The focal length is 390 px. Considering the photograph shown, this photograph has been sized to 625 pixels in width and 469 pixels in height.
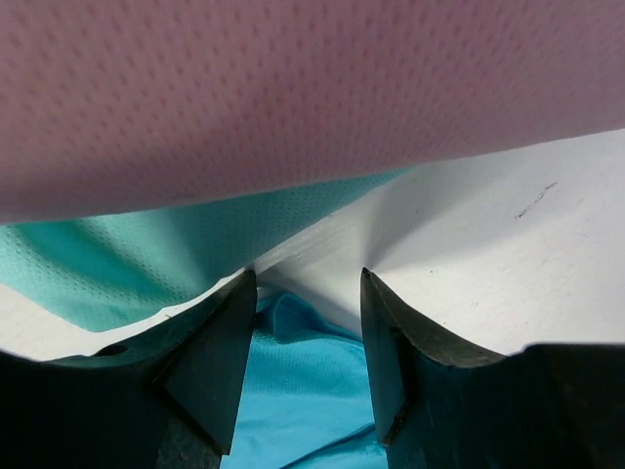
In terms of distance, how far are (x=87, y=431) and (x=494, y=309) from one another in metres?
0.175

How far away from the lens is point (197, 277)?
11.0 cm

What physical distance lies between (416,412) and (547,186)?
103mm

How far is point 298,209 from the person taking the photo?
10.0cm

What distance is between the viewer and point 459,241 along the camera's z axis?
0.146 m

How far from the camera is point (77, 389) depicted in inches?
1.83

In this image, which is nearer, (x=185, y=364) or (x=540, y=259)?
(x=185, y=364)

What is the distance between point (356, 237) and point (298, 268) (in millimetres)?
26

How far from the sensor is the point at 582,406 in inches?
1.20

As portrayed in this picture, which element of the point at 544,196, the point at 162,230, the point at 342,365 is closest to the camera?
the point at 162,230

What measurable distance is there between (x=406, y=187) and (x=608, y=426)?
0.325 feet

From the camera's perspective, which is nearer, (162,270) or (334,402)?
(162,270)

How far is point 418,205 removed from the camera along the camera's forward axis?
0.427ft

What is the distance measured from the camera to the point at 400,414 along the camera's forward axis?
7.4 cm

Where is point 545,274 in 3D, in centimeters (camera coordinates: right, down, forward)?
(9.9, 1.8, 16.7)

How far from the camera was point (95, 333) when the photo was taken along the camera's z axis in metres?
0.161

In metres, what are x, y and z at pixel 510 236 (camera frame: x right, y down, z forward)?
(0.073, 0.002, 0.147)

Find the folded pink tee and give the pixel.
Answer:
(294, 88)
